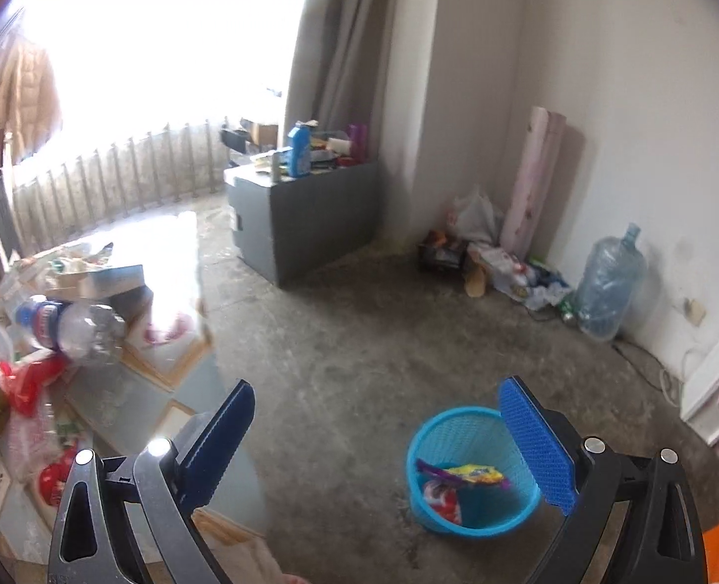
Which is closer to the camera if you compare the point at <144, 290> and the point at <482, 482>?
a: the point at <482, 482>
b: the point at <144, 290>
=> b: the point at <144, 290>
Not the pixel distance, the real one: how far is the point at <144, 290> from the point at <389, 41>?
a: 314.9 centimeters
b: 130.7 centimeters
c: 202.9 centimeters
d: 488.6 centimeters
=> b: 130.7 centimeters
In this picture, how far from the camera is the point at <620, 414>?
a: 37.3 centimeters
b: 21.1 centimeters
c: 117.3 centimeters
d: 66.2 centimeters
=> d: 66.2 centimeters
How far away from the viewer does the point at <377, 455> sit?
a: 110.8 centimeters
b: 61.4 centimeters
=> b: 61.4 centimeters
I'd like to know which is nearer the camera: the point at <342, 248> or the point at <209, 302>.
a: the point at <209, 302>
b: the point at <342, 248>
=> a: the point at <209, 302>
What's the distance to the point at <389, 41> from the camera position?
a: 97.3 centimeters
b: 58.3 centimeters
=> a: 97.3 centimeters
